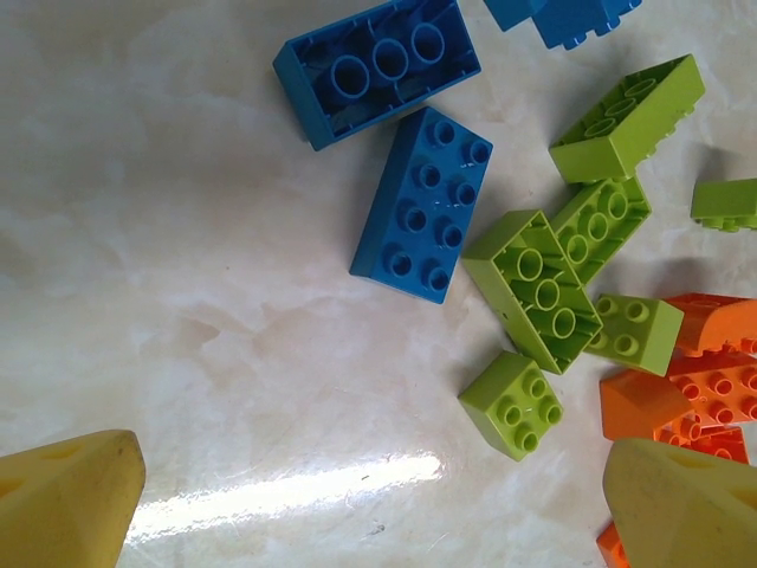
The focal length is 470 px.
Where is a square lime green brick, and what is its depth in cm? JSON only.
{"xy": [636, 337], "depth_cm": 20.8}
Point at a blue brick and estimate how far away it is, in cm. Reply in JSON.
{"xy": [419, 218], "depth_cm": 16.1}
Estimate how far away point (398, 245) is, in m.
0.161
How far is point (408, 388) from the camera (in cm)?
19.1
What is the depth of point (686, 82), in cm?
19.9
